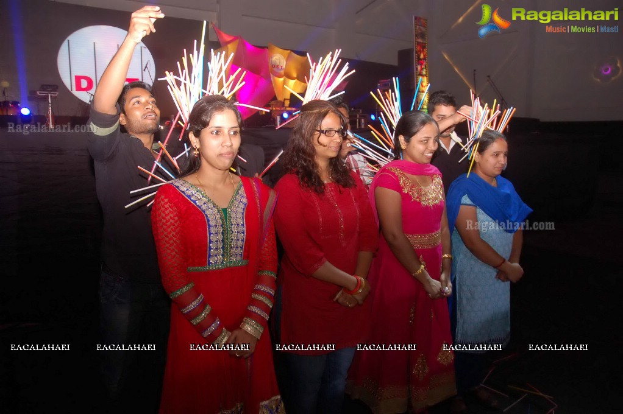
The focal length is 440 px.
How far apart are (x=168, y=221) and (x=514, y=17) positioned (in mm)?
10823

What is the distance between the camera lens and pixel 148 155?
1891mm

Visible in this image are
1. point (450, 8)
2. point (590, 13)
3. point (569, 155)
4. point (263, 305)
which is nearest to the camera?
point (263, 305)

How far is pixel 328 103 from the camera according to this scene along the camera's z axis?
73.8 inches

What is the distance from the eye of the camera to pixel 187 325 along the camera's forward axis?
1518mm

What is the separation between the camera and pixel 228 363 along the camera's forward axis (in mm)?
1541

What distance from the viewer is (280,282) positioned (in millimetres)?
2043

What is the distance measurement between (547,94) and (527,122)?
3.96 ft

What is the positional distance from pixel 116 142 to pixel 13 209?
188cm

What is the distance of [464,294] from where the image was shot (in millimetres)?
2371

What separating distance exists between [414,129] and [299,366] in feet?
3.94

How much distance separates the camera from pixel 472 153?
8.13ft

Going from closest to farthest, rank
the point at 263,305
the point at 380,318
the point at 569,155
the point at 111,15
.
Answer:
the point at 263,305
the point at 380,318
the point at 111,15
the point at 569,155

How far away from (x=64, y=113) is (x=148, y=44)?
1397 mm

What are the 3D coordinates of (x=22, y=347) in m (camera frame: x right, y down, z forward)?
(-1.91, 0.93, 2.93)

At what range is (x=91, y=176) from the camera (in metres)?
3.36

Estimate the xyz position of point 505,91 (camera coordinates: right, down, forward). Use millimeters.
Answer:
(4506, -2690, 10305)

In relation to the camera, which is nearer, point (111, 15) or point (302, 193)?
point (302, 193)

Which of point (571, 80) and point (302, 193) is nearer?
point (302, 193)

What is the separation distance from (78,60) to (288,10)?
4728 millimetres

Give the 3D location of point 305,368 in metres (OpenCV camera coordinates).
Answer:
(-0.03, 0.66, 1.81)

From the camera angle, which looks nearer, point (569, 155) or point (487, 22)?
point (569, 155)

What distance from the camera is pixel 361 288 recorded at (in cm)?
186
